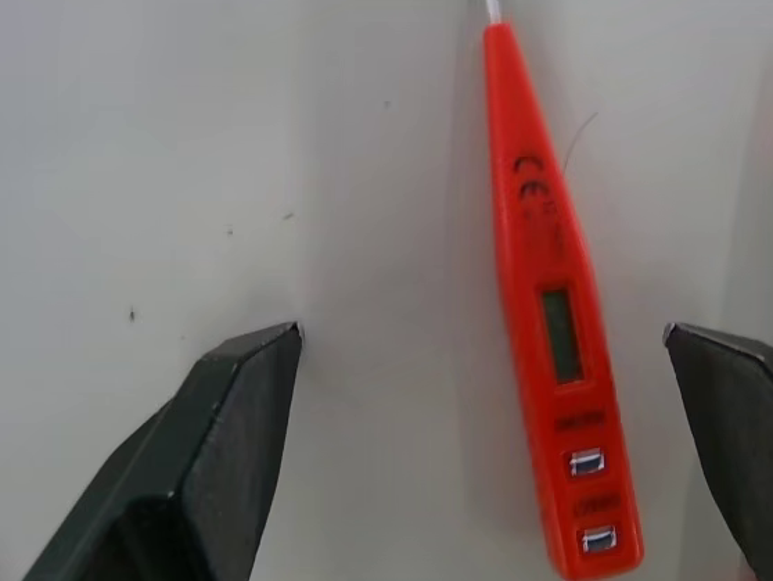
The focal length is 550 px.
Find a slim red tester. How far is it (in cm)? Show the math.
Position in the image: (556, 314)
Endpoints: (500, 287), (590, 271)
Size in pixels = √((590 − 500)² + (287 − 271)²) = 91 px
True size ≈ 1.6 cm
Distance = focal length × true size ÷ size in pixels = 550 × 1.6 ÷ 91 = 9.7 cm
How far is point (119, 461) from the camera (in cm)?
6.3
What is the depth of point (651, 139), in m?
0.110
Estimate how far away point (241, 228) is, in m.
0.104
